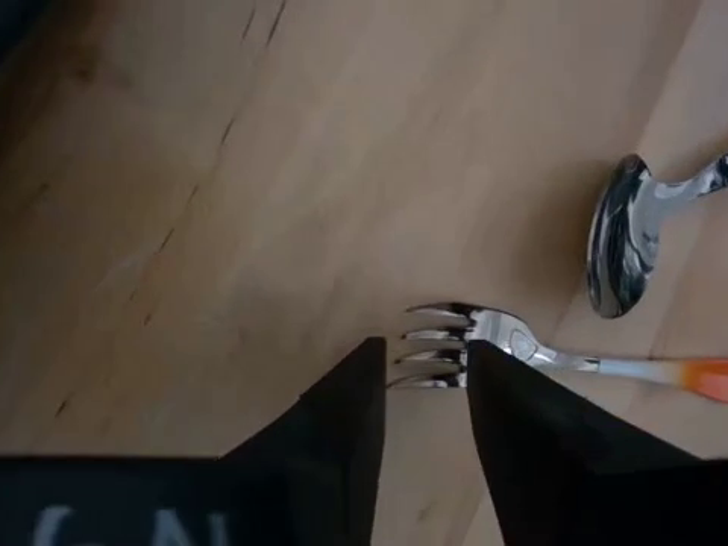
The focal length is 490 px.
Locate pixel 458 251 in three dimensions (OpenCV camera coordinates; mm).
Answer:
(23, -5, 119)

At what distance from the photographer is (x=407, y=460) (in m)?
0.119

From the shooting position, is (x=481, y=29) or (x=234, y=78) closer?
(x=234, y=78)

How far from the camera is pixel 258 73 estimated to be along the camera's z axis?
9.4 cm

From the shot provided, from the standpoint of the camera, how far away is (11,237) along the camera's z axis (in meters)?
0.079

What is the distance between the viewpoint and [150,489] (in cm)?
3.4

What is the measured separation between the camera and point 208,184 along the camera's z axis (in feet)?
0.301

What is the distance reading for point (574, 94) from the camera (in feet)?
0.430

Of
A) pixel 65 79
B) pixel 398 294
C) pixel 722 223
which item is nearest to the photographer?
pixel 65 79

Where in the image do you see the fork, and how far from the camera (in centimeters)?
(549, 357), 13.6 centimeters

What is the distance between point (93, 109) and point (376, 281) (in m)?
0.062

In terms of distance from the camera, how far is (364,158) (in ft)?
0.346

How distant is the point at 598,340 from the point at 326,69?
0.111m

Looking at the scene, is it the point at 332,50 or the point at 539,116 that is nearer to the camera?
the point at 332,50

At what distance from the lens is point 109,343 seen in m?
0.087

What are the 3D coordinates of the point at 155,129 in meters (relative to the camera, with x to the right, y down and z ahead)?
(-0.036, -0.025, 0.087)

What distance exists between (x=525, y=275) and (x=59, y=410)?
10.8cm

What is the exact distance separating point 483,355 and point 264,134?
59 millimetres
